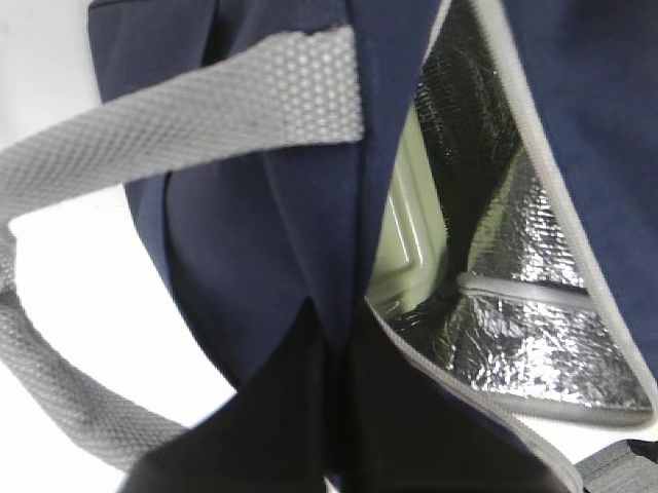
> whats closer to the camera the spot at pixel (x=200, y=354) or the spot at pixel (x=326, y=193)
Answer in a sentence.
In the comparison between the spot at pixel (x=200, y=354) and the spot at pixel (x=326, y=193), the closer to the camera is the spot at pixel (x=326, y=193).
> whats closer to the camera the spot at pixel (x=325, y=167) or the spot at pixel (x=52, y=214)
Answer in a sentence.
In the comparison between the spot at pixel (x=325, y=167) and the spot at pixel (x=52, y=214), the closer to the camera is the spot at pixel (x=325, y=167).
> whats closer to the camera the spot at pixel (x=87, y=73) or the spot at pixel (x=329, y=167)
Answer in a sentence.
In the comparison between the spot at pixel (x=87, y=73) and the spot at pixel (x=329, y=167), the closer to the camera is the spot at pixel (x=329, y=167).
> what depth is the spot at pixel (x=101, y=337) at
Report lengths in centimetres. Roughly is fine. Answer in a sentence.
Looking through the camera, the spot at pixel (x=101, y=337) is about 28 cm away.
